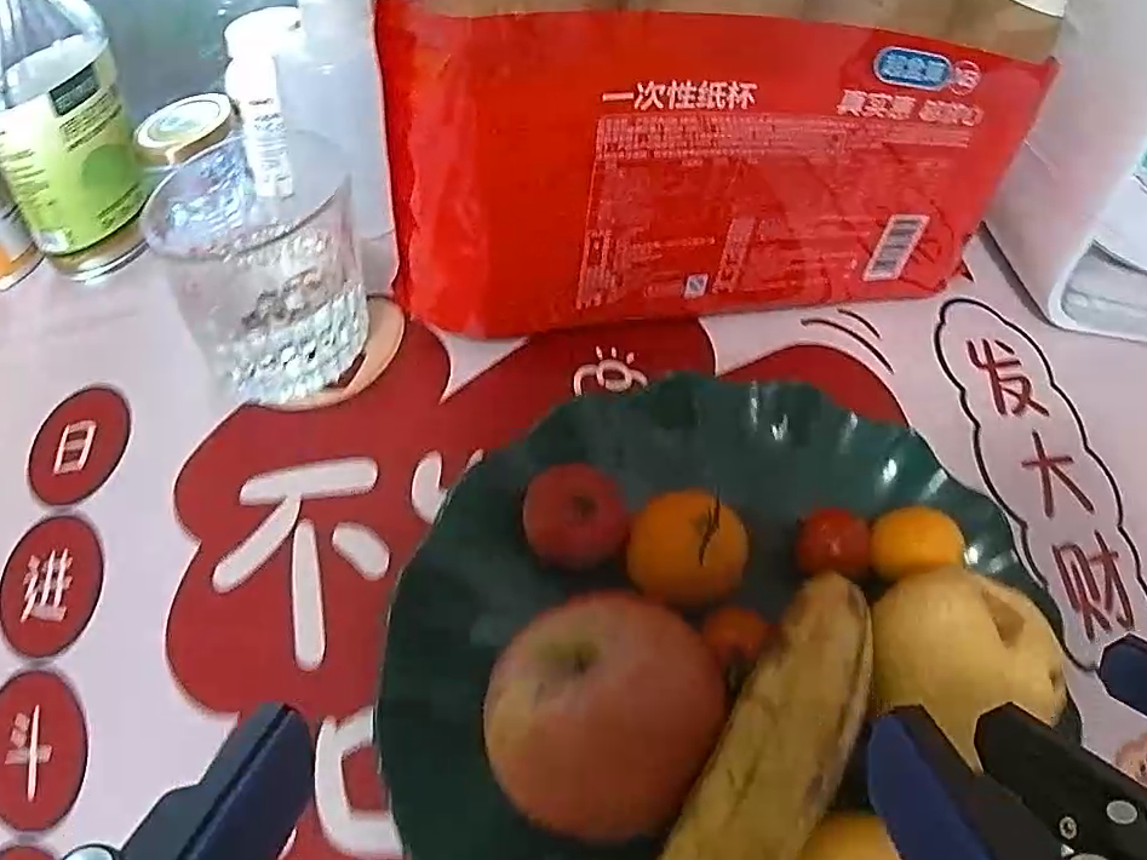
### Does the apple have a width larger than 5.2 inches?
No.

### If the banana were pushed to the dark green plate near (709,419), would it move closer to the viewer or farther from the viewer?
Farther.

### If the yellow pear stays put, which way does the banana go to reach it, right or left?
Right.

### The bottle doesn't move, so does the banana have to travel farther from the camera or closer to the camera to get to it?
Farther.

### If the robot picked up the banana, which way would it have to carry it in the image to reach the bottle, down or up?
Up.

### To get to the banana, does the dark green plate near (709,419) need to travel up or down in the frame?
Down.

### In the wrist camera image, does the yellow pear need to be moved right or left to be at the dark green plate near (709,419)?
Left.

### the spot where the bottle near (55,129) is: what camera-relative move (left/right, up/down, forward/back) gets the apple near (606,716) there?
Left: 10 inches, up: 9 inches, forward: 2 inches.

